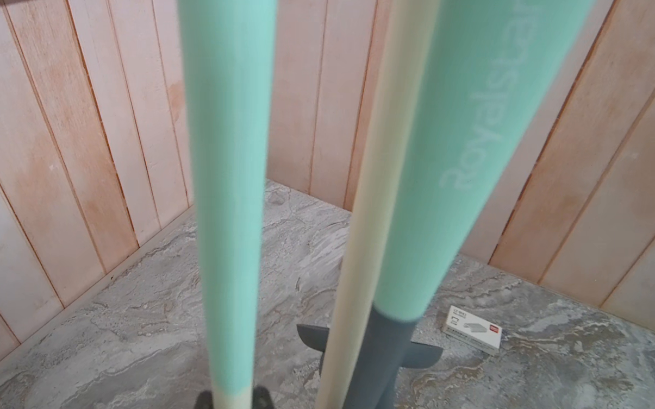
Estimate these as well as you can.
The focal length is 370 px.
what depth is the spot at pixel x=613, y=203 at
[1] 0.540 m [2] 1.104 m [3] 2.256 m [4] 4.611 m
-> [1] 0.540 m
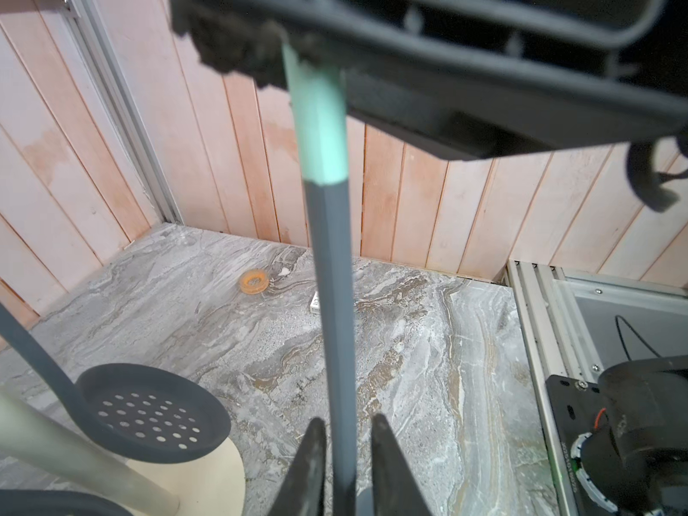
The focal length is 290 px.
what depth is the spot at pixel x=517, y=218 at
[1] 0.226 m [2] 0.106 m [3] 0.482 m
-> [3] 0.482 m
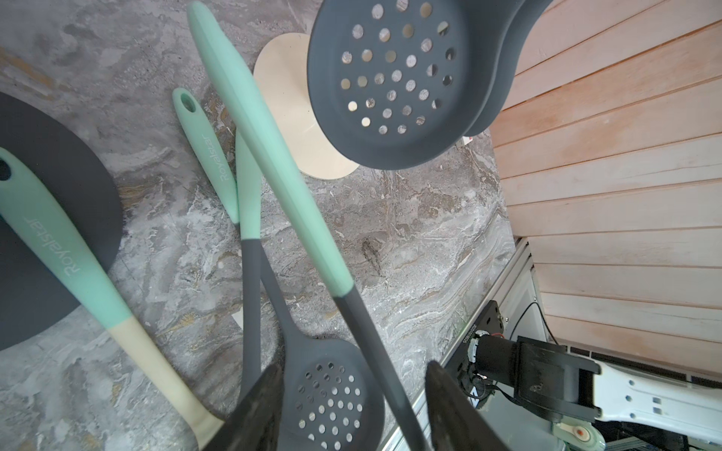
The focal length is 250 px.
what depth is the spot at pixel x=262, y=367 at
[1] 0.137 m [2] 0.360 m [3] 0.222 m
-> [3] 0.222 m
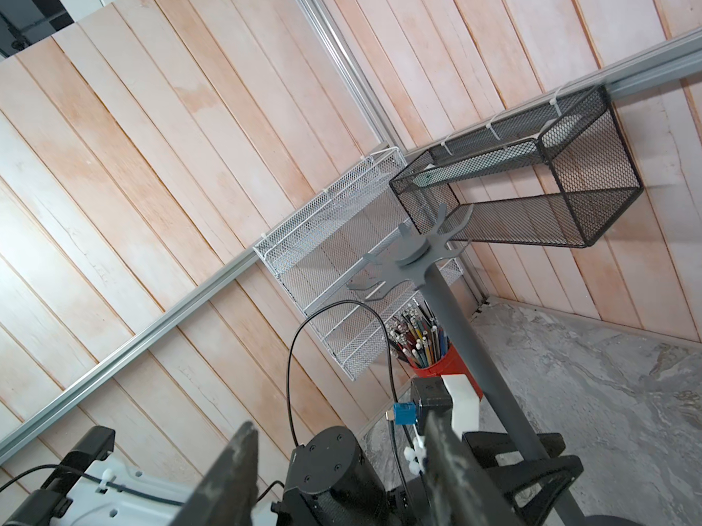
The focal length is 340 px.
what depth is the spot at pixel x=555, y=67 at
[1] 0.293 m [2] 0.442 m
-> [2] 0.442 m
